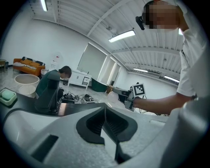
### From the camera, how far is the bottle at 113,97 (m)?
0.33 meters

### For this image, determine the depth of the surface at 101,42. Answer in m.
2.52 meters

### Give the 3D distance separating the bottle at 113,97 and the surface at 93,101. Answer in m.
1.27 meters

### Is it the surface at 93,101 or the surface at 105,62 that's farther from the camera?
the surface at 105,62

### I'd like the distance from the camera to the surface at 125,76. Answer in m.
5.22 meters

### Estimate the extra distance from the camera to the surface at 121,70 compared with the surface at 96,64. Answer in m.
1.32 meters

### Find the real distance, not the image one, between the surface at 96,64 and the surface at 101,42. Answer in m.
1.44 meters

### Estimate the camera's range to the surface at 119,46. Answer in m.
2.40 meters

